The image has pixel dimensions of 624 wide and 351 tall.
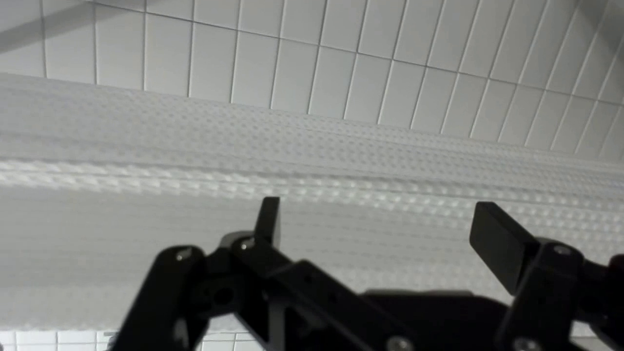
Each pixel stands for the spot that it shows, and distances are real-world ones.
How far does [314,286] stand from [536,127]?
972 millimetres

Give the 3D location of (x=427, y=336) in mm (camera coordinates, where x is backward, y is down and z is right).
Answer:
(-81, 36, 26)

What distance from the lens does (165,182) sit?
0.19 metres

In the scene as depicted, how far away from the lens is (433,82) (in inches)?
31.32

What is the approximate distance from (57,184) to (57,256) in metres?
0.07

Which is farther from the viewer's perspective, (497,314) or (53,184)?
(53,184)

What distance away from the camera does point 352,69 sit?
76.4cm

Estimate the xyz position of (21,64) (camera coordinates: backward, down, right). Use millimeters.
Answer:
(-692, -216, -563)

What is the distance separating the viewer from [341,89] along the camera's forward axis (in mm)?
777

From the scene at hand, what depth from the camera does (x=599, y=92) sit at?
34.32 inches

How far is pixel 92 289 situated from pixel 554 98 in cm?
98.6

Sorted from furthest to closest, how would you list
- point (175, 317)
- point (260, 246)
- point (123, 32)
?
point (123, 32) > point (260, 246) > point (175, 317)

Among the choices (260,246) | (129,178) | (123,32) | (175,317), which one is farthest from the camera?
(123,32)

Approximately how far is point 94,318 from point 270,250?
192 mm

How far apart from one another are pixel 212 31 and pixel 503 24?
613 millimetres

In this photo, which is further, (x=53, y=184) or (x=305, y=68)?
(x=305, y=68)

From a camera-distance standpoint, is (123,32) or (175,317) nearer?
(175,317)

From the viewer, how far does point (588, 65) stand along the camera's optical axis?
837 millimetres

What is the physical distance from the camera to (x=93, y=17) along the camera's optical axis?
0.68 metres

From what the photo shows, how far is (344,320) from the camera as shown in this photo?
0.08 metres

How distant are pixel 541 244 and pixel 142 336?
0.12m

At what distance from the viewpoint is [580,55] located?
0.82 m

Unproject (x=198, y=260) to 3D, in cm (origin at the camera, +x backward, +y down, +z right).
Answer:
(-10.5, 2.5, -3.4)
